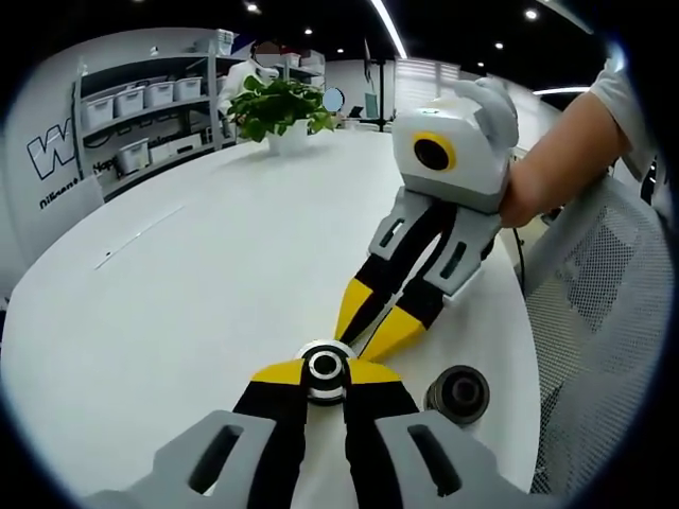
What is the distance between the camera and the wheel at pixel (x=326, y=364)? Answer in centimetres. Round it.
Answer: 13
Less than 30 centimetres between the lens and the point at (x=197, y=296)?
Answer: Yes.
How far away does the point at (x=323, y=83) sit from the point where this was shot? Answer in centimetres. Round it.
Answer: 348
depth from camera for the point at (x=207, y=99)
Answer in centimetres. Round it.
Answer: 156
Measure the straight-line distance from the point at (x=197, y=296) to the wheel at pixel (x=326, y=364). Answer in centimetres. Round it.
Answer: 14
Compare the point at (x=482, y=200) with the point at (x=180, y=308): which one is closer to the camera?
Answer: point at (x=482, y=200)
